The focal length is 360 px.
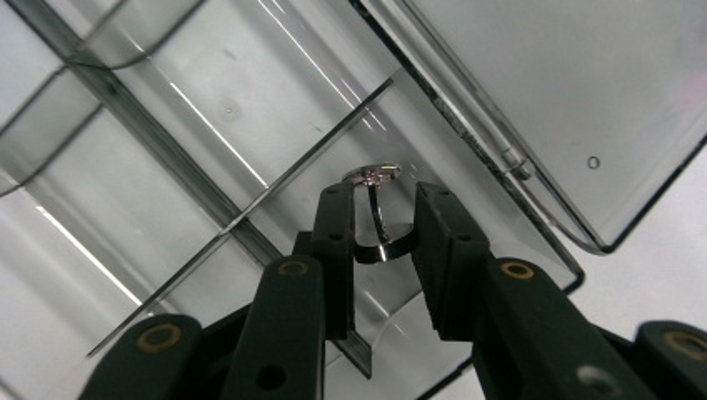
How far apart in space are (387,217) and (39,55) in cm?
11.8

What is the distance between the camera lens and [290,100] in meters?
0.112

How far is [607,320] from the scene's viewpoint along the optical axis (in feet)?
0.414

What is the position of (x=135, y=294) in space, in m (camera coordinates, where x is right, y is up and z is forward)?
(-0.076, -0.033, 0.126)

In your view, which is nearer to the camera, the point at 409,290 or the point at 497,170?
the point at 497,170

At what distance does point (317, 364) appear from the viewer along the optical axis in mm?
50

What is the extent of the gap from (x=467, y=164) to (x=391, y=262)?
0.041 meters

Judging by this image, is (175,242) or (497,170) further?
(175,242)

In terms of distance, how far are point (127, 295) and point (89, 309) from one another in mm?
15

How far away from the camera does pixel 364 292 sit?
0.125 metres

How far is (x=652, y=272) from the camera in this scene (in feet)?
0.401

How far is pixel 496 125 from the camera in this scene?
7.3 cm

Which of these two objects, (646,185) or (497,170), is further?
(646,185)

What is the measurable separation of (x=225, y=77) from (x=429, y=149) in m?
0.067

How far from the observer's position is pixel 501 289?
64 mm

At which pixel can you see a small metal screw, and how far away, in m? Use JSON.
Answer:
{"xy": [376, 177], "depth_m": 0.109}

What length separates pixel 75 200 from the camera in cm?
12.0

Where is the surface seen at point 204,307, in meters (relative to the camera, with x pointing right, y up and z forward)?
(-0.052, -0.038, 0.127)
